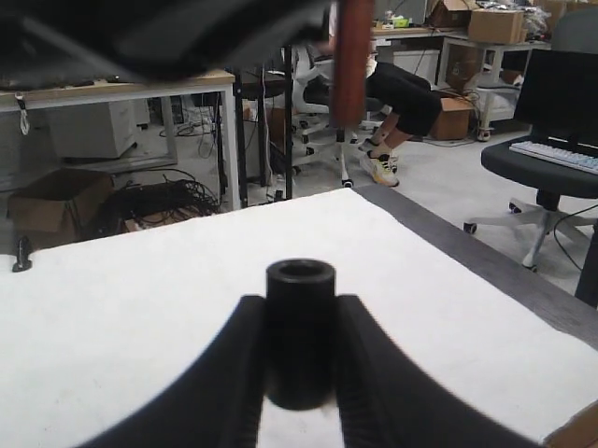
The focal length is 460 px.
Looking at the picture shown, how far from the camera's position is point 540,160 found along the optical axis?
1.720 meters

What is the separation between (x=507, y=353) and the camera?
462 millimetres

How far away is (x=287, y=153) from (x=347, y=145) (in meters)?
0.576

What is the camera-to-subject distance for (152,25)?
125 mm

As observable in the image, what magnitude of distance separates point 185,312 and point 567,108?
1757 mm

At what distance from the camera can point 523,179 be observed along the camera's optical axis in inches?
67.35

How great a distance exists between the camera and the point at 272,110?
255.5 cm

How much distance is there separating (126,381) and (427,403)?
1.390 feet

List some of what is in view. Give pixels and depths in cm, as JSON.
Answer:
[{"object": "sleeve", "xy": [299, 279], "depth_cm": 10.8}]

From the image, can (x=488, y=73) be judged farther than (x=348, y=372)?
Yes

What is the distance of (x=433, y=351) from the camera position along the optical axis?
46.4cm

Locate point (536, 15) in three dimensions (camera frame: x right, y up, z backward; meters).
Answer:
(1.461, 1.160, -2.848)

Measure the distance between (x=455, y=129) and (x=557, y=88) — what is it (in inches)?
57.17

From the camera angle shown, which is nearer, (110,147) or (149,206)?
(149,206)

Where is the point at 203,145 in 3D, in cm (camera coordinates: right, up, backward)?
(-67.3, 41.3, -322.5)

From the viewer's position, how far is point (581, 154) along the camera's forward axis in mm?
1730

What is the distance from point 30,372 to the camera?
439 millimetres

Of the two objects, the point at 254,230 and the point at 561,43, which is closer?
the point at 254,230
